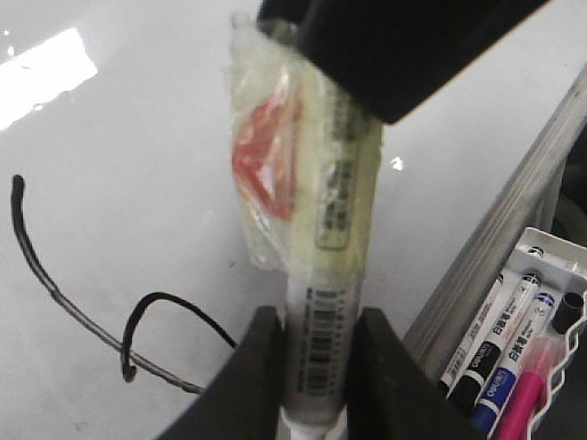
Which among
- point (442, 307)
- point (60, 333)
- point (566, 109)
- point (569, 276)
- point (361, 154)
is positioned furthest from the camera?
point (569, 276)

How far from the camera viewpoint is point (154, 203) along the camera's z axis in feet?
0.629

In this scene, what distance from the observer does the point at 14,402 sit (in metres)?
0.157

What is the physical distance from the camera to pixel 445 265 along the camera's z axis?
0.247 metres

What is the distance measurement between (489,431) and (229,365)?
13.15 inches

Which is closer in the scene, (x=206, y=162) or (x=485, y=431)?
(x=206, y=162)

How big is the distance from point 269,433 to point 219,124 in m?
0.150

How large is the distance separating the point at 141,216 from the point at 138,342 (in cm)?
4.0

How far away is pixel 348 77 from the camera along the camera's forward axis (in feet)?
0.275

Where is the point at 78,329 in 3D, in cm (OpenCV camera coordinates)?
(-6.2, 3.1, 17.0)

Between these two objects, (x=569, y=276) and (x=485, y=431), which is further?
(x=569, y=276)

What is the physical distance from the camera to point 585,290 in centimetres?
43.5

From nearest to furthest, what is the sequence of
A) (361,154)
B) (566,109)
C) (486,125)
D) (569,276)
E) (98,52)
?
(361,154) → (98,52) → (486,125) → (566,109) → (569,276)

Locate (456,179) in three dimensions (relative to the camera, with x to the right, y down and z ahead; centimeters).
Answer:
(7.9, -1.9, 26.9)

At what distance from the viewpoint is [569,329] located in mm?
409

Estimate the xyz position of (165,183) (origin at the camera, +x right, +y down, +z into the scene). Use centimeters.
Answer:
(-4.4, -1.3, 19.6)

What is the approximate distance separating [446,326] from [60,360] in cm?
14.5

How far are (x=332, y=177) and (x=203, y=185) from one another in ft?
0.391

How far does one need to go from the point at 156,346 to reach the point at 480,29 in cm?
13.7

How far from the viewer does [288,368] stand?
0.104 m

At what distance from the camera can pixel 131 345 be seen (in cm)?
17.4

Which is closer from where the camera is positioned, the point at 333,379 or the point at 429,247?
the point at 333,379

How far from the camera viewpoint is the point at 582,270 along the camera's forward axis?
564mm
